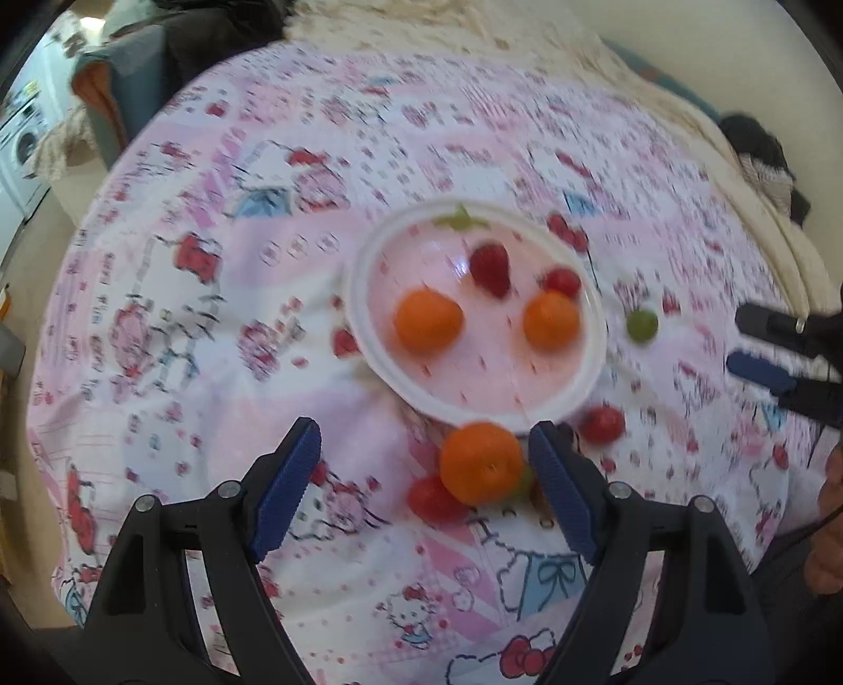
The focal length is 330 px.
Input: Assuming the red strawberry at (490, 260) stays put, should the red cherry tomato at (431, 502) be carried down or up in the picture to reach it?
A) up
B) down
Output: A
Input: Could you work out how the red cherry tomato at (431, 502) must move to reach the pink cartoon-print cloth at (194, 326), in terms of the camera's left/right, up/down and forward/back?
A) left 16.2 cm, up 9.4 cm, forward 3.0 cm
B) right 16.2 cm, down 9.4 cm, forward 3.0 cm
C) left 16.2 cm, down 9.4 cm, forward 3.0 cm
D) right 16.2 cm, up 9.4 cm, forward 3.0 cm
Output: A
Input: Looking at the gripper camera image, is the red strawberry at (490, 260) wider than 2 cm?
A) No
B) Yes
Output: B
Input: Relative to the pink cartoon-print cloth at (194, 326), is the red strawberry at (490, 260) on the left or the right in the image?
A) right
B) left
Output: A
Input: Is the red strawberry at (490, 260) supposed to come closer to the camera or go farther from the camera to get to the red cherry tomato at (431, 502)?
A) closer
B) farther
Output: A
